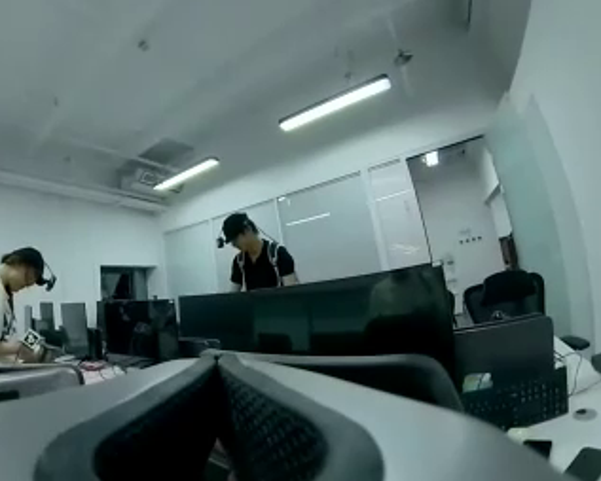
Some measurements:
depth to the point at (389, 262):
3.08 metres
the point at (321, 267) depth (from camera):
3.39 metres
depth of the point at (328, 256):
3.36 metres
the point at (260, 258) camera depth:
1.84 metres
